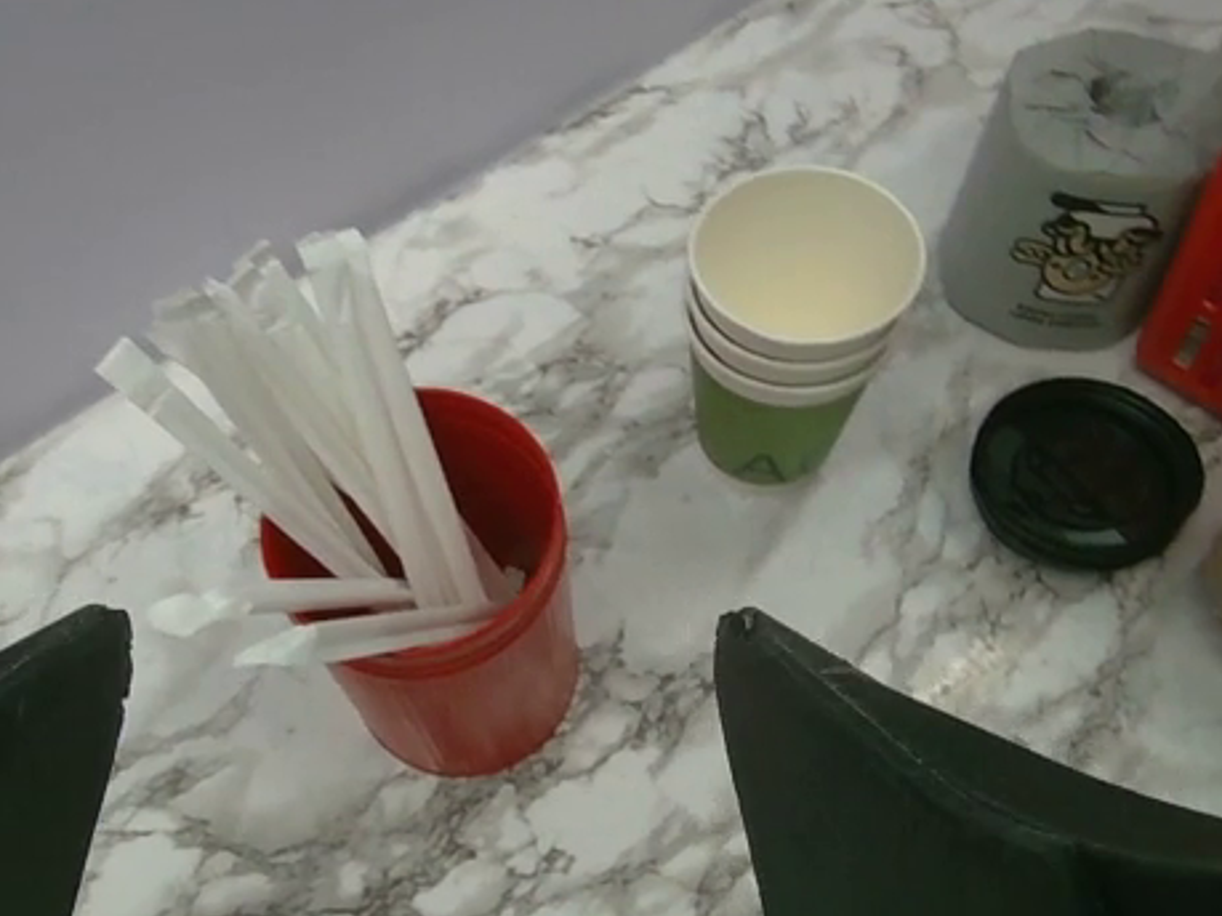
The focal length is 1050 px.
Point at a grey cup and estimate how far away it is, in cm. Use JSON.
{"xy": [1082, 185], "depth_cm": 44.2}
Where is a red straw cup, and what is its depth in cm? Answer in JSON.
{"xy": [461, 701], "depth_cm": 37.6}
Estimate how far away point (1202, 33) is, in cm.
61.8
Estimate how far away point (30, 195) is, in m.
0.49
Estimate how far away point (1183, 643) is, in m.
0.45
